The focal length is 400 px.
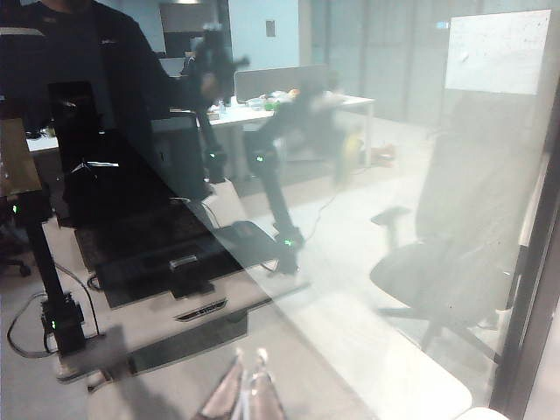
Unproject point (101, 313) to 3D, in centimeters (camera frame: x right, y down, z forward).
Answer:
(-51.0, 28.1, 109.3)

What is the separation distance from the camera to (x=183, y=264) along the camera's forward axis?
3.645 feet

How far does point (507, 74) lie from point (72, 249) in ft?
4.201

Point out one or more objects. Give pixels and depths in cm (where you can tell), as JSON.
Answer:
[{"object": "dark office chair", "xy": [438, 262]}, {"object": "whiteboard", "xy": [500, 48], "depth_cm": 63.6}]

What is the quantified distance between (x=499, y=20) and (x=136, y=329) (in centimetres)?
103.0

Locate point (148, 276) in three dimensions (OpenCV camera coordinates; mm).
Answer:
(-424, 199, 1213)

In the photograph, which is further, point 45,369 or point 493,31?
point 45,369

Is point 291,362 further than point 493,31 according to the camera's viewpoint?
Yes

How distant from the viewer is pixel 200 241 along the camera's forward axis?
138.7 cm

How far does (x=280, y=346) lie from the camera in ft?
3.290

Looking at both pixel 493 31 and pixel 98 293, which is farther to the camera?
pixel 98 293

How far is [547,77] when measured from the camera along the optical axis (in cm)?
66.1

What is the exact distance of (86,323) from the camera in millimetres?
1058

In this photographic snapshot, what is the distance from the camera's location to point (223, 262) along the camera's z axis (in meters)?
1.297

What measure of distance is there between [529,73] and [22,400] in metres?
1.189

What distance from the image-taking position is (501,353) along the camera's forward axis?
2.867ft

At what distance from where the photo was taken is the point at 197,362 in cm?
96.3

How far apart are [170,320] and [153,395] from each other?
218mm
